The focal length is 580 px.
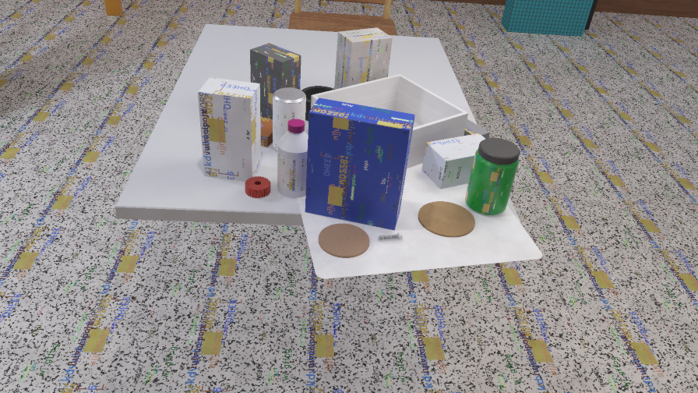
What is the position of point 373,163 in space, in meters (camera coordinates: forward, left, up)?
(0.956, -0.040, 0.054)

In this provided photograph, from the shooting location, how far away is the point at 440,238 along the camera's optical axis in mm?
1015

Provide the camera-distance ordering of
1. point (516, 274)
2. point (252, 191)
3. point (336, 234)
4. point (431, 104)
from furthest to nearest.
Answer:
1. point (516, 274)
2. point (431, 104)
3. point (252, 191)
4. point (336, 234)

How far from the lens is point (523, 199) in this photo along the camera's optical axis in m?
2.271

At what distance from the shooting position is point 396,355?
1597 mm

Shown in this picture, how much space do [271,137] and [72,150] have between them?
4.699 feet

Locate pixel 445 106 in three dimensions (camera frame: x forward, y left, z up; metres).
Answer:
(1.261, -0.209, 0.194)

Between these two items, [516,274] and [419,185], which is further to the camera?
[516,274]

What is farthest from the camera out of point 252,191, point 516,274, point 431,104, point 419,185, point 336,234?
point 516,274

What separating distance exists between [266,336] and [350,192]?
768 millimetres

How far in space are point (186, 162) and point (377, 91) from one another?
1.515 feet

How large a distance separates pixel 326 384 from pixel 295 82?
77.0 cm

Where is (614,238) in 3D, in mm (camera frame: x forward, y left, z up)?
(2108, -958, -150)

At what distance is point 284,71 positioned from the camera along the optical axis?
121.9 cm

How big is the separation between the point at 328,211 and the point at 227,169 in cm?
22.0

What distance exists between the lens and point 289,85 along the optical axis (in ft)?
4.103

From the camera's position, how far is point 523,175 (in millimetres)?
2418

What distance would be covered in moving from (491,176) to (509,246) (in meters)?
0.125

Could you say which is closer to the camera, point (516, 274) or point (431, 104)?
point (431, 104)

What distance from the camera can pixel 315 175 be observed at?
39.25 inches

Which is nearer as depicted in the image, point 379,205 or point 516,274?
point 379,205

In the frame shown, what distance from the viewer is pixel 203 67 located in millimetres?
1530

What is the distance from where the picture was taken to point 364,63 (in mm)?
1307
